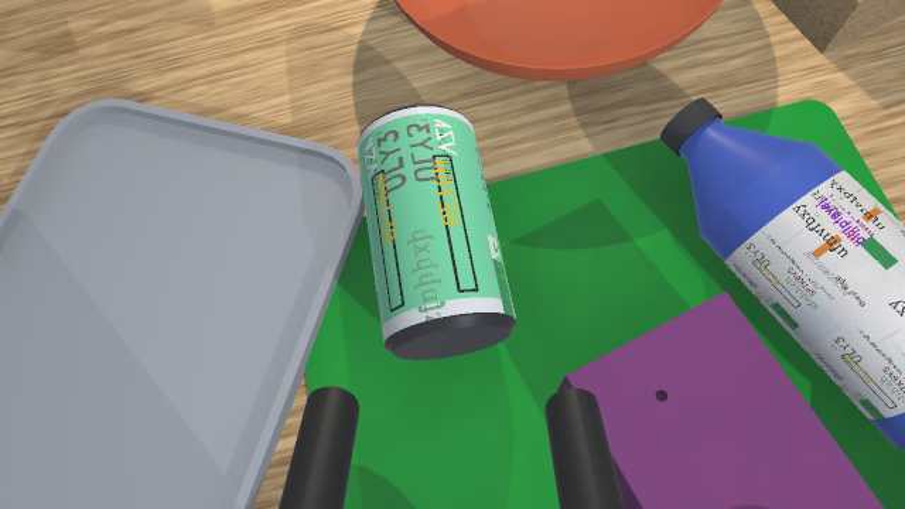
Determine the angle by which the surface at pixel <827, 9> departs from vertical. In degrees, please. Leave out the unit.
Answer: 0
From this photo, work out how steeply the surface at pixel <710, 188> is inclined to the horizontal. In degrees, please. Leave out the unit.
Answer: 68
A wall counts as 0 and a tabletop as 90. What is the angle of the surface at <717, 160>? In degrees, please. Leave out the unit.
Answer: 42
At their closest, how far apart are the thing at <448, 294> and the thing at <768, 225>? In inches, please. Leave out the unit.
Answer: 4
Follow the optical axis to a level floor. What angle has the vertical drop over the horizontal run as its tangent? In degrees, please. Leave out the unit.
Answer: 68
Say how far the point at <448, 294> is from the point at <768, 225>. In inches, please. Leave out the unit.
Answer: 6
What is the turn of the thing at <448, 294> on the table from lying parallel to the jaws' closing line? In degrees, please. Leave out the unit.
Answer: 80
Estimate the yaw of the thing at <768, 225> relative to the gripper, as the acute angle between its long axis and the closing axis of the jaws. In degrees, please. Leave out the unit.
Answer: 56
